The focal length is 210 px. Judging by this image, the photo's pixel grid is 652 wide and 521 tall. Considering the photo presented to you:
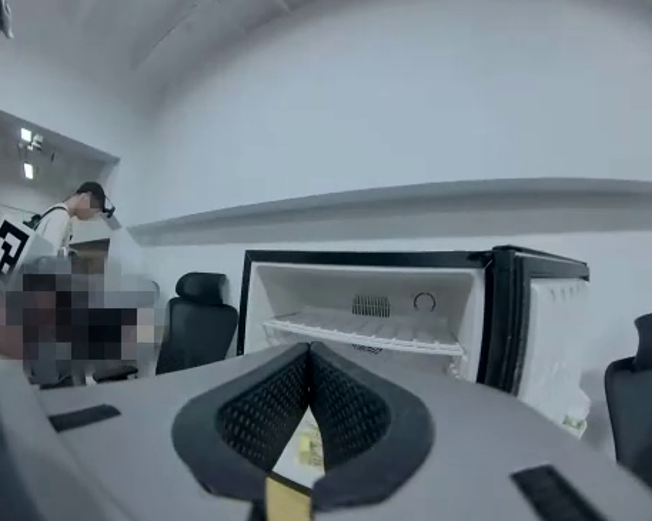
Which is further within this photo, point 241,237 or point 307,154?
point 241,237

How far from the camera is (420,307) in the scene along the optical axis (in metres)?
0.463

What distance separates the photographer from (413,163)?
68.5cm

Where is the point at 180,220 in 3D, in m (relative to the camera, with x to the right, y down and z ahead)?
(-0.964, -0.254, 1.236)

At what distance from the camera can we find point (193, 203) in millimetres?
1125

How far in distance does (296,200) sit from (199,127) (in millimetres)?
1107

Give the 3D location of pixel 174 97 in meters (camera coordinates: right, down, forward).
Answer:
(-1.538, -1.650, 1.548)

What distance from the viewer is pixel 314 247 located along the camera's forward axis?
962mm

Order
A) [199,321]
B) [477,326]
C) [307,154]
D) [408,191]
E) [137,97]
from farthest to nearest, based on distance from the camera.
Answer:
[137,97] → [199,321] → [307,154] → [408,191] → [477,326]

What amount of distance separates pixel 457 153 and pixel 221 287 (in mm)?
1192

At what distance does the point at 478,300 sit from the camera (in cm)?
24.9

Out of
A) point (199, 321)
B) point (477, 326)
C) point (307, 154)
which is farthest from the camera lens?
point (199, 321)

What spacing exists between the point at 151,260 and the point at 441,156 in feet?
6.856

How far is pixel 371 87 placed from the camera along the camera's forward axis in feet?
2.510

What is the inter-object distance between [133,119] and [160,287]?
187.8 cm

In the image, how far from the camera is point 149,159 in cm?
155.0

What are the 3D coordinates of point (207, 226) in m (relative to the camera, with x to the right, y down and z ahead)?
(-0.754, -0.211, 1.247)

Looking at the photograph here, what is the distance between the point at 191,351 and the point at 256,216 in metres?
0.810

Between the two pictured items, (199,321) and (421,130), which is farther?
(199,321)

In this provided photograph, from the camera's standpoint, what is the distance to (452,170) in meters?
0.633

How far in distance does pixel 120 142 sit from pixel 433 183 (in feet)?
8.823

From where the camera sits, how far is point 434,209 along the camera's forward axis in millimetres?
784

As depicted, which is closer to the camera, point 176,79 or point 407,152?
point 407,152
